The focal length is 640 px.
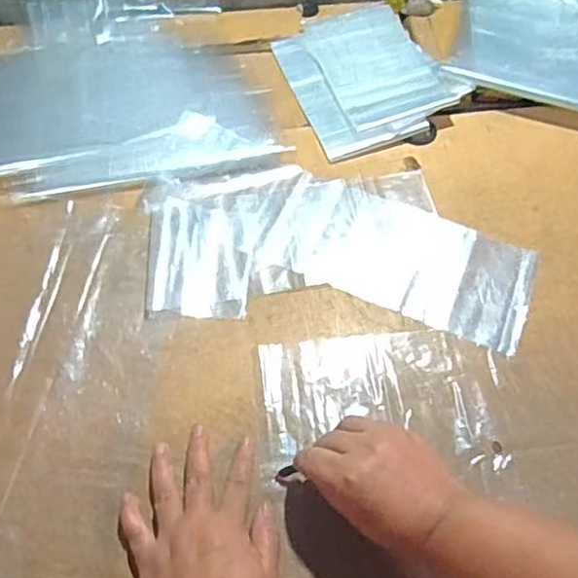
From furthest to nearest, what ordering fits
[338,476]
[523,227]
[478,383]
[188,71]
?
[188,71] → [523,227] → [478,383] → [338,476]

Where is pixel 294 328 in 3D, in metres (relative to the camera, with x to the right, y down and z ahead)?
(0.005, 0.034, 0.554)

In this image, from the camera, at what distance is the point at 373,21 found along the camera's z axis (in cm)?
74.0

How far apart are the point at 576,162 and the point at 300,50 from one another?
1.068 ft

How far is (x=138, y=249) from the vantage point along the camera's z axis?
586mm

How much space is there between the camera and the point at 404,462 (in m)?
0.42

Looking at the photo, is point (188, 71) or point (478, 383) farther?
point (188, 71)

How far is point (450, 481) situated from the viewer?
0.43 metres

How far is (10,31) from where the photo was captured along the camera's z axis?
720mm

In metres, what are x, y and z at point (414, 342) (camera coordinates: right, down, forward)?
(0.108, 0.046, 0.550)

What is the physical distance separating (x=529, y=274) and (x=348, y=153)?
21.4 cm

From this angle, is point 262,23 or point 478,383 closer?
point 478,383

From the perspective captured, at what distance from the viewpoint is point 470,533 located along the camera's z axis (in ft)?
1.27

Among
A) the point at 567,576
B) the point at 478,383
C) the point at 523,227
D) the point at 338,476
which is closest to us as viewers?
the point at 567,576

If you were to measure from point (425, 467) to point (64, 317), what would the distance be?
0.33 metres

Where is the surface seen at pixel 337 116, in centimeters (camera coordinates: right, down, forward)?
(5.1, -18.2, 66.4)

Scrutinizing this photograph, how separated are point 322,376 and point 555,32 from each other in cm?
48.5

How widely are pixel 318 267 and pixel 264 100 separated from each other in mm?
208

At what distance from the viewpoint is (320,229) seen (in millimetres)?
603

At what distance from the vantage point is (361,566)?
46.5 centimetres

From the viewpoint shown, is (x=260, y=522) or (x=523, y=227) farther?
(x=523, y=227)

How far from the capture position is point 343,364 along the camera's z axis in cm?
54.0

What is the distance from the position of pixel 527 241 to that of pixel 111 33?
492 mm
